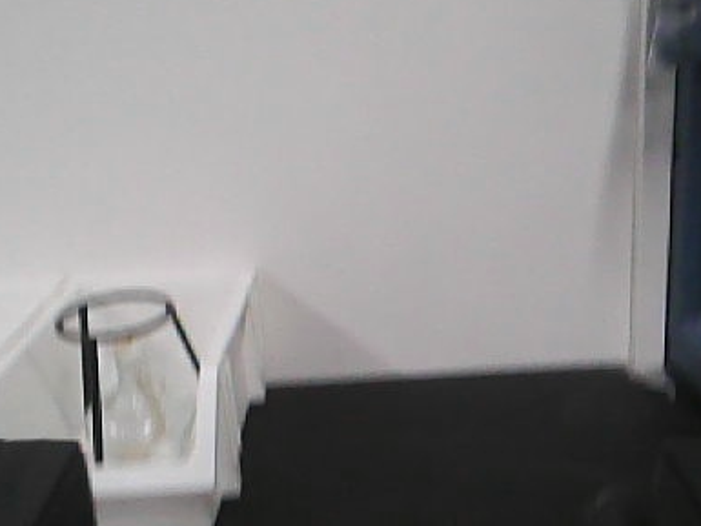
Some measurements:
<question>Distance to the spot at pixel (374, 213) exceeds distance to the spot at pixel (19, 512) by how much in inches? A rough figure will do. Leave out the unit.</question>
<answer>25</answer>
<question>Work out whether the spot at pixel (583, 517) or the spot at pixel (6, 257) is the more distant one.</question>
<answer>spot at pixel (6, 257)</answer>
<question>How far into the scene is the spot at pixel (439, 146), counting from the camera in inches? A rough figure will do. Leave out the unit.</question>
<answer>28</answer>
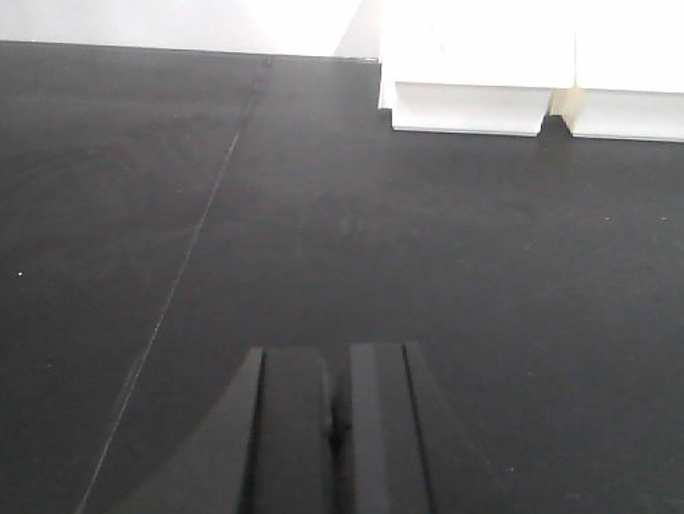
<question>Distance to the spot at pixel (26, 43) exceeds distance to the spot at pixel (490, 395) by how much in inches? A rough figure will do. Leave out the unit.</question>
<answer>16</answer>
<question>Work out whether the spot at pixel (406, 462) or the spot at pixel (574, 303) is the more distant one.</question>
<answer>spot at pixel (574, 303)</answer>
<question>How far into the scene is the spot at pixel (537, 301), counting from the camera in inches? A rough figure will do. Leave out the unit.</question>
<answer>15</answer>
